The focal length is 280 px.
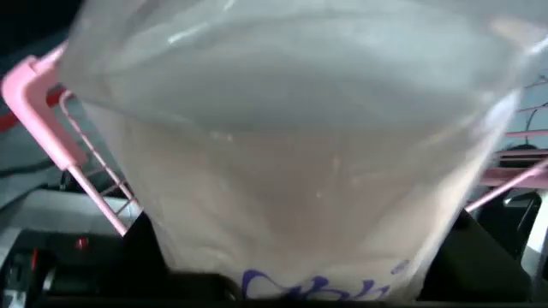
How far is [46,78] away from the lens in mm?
224

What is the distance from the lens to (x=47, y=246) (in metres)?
0.65

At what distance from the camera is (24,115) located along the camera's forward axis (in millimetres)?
216

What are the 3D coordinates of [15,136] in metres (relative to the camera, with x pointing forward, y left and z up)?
(0.807, 0.722, 0.052)

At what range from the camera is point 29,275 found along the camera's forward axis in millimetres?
656

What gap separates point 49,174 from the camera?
84.8 cm

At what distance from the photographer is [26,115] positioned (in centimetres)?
21.7

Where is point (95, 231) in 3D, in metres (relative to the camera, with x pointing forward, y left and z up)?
(0.665, 0.410, -0.180)

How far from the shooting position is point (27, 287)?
65.7cm

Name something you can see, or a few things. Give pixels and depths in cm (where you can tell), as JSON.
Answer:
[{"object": "tissue pack", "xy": [291, 188]}, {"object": "pink bars", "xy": [38, 94], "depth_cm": 22.8}]

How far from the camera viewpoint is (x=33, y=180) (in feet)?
2.73
